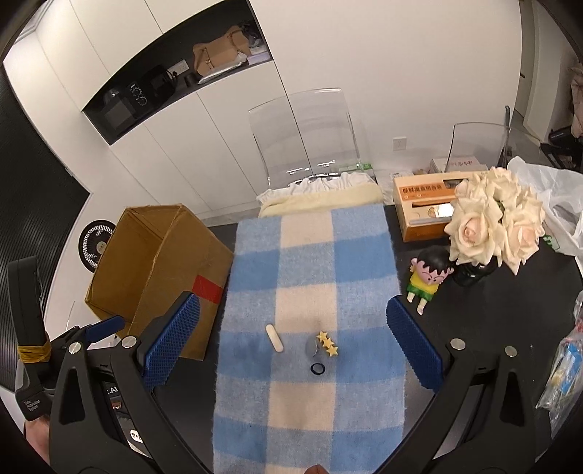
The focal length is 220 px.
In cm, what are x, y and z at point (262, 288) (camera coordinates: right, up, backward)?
(-6.7, -12.9, -49.4)

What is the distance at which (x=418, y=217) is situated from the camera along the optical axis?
1.337ft

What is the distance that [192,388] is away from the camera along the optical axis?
396 mm

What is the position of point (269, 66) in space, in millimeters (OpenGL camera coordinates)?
(-104, 749, -819)

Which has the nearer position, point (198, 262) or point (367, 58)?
point (198, 262)

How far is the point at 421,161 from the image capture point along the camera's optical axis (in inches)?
48.06

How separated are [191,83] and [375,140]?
3.900 ft

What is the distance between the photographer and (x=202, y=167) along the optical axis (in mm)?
1339

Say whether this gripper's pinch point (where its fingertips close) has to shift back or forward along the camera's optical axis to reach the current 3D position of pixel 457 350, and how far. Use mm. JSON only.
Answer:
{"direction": "back", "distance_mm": 71}

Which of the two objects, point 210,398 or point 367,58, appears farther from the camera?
point 367,58

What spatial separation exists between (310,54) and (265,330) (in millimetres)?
1049

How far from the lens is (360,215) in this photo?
0.521 metres

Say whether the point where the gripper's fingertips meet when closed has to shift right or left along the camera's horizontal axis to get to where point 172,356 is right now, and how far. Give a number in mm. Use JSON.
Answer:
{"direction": "left", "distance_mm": 54}

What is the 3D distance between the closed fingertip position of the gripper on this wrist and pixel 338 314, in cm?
32.5

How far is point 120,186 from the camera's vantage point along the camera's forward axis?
125.3 cm

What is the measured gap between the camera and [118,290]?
0.466 meters

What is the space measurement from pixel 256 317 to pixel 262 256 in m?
0.151

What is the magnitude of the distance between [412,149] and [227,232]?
1.166 meters

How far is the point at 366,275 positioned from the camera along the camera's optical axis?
0.440 m

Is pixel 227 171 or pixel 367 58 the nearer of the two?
pixel 367 58

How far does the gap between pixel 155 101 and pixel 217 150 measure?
54.2cm

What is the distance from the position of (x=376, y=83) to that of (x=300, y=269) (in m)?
0.956

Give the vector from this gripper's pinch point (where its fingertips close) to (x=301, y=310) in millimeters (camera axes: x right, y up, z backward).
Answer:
(18, -126, -312)

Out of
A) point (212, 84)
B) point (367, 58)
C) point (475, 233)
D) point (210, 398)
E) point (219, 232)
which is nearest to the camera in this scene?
point (475, 233)

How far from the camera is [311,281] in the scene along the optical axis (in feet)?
1.543

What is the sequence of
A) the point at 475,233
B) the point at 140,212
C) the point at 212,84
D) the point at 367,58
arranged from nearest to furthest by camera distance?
the point at 475,233 → the point at 140,212 → the point at 367,58 → the point at 212,84

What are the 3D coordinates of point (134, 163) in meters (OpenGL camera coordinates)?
(-1.127, 0.485, -1.265)
